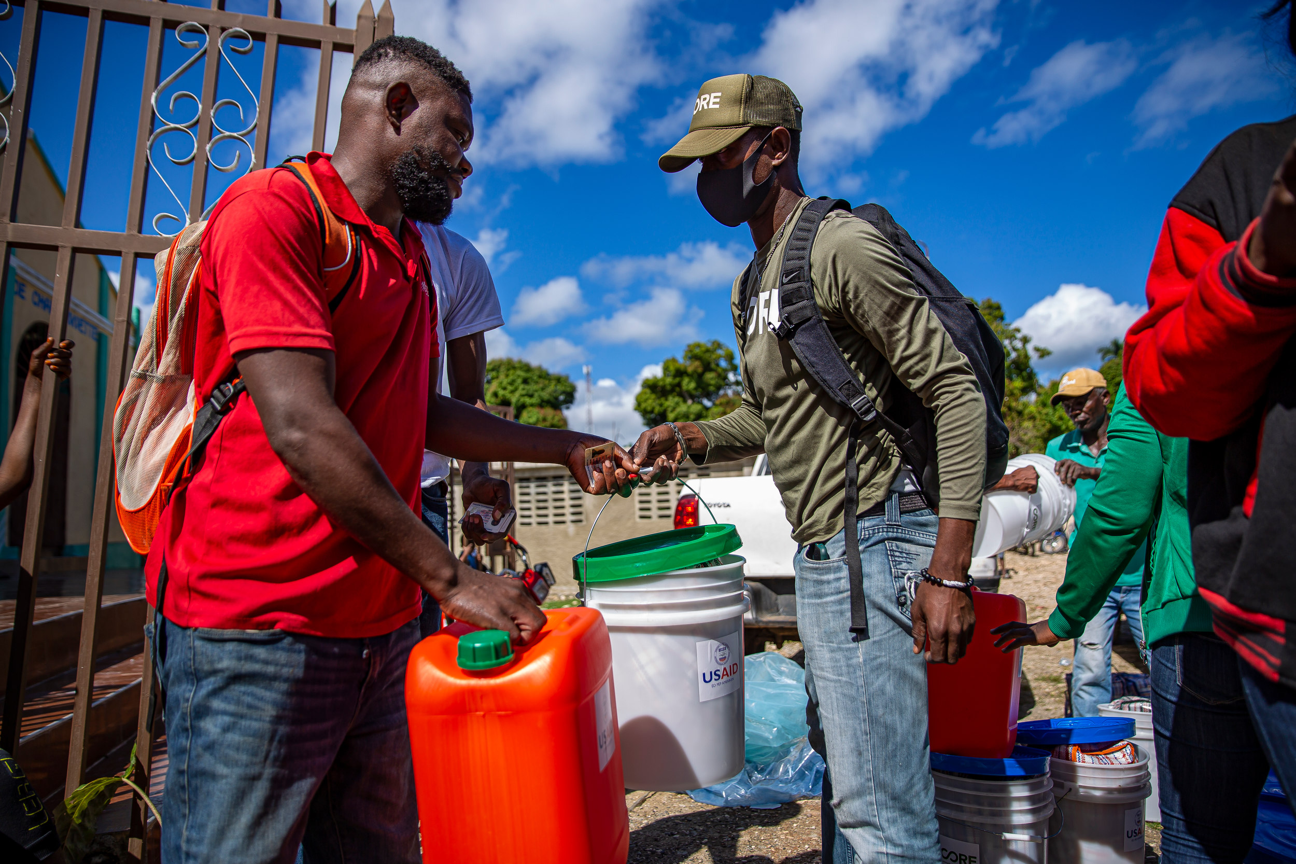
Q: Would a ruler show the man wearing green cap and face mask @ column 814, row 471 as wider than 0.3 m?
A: Yes
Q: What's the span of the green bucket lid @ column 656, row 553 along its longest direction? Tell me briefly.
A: Measured along its longest side, the green bucket lid @ column 656, row 553 is about 0.30 m.
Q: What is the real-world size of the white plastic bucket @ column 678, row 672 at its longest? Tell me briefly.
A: At full length, the white plastic bucket @ column 678, row 672 measures close to 0.39 m.
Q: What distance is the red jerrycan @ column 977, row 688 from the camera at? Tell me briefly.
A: The range from the camera to the red jerrycan @ column 977, row 688 is 1.66 m.
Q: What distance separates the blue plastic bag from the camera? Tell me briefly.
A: The camera is separated from the blue plastic bag by 2.80 m.
